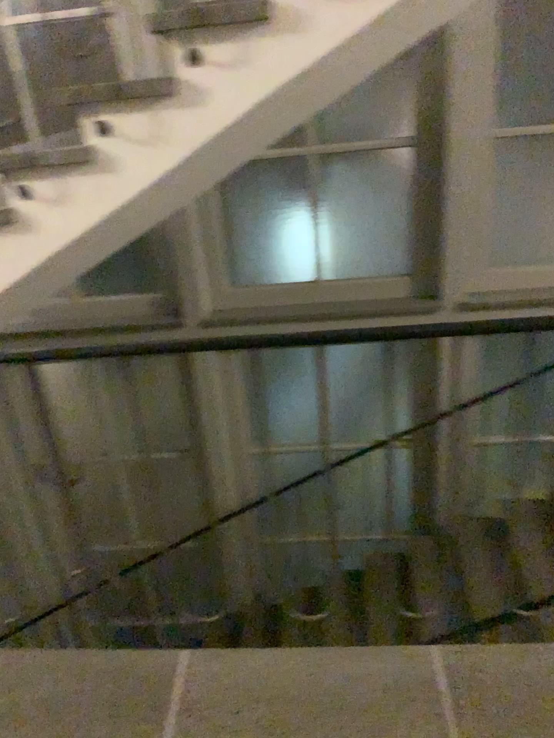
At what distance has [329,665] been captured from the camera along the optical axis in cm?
162

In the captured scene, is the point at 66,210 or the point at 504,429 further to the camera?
the point at 504,429

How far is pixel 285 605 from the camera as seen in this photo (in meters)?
4.66

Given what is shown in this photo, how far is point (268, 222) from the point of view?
3.97 metres

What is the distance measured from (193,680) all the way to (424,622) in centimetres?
259

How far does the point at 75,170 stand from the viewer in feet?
6.28

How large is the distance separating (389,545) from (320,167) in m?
2.80

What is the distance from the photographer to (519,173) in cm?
364

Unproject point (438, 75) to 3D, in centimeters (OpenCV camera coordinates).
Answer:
(94, -165, 355)

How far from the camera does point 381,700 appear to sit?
152cm

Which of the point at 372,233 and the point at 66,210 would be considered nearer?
the point at 66,210

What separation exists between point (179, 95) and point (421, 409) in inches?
122

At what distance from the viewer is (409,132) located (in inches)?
144

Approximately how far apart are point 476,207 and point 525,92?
673mm

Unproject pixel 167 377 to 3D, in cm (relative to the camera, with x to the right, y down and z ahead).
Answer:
(-77, 12, 436)

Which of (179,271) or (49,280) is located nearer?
(49,280)

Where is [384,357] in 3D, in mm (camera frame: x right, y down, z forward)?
(764, -25, 4359)

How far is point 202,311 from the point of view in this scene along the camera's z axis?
411cm

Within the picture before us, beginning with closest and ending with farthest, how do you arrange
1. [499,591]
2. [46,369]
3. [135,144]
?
1. [135,144]
2. [499,591]
3. [46,369]

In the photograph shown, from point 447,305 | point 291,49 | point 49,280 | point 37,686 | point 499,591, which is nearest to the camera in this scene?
point 37,686

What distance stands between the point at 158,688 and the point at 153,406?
9.61 feet

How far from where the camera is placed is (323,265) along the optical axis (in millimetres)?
4051

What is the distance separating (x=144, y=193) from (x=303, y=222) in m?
2.08
